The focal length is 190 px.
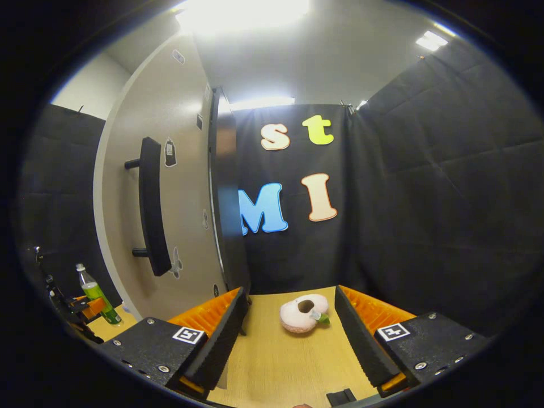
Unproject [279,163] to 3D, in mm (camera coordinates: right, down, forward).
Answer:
(41, -282, 1088)

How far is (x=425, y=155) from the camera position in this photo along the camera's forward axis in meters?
0.531

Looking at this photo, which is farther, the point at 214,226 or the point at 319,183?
the point at 319,183

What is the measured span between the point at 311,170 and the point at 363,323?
104.9 cm

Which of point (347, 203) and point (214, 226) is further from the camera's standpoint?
point (347, 203)

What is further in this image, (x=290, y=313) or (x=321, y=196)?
(x=321, y=196)

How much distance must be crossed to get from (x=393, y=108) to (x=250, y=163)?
0.922 m

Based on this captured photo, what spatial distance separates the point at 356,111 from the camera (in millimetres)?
996

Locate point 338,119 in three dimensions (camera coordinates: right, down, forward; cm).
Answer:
(46.7, -71.1, 113.2)

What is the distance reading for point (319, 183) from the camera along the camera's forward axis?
1038 millimetres

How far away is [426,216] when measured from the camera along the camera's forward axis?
533 millimetres

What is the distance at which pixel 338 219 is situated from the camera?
0.984 m

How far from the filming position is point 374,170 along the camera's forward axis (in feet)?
2.789

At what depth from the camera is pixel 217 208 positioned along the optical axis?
44.2 cm

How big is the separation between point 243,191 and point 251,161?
22.5 cm

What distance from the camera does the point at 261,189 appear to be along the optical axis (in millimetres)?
1056

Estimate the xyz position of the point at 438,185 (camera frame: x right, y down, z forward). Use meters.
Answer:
(0.635, -0.088, 0.476)

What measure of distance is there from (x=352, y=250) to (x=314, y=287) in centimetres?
34.1

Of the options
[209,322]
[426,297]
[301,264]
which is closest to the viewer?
[209,322]

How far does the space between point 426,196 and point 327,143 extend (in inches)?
29.28

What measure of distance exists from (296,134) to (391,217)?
838 mm

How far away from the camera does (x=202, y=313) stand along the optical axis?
0.093 meters

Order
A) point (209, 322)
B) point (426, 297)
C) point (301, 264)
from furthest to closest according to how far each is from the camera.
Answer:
point (301, 264) → point (426, 297) → point (209, 322)
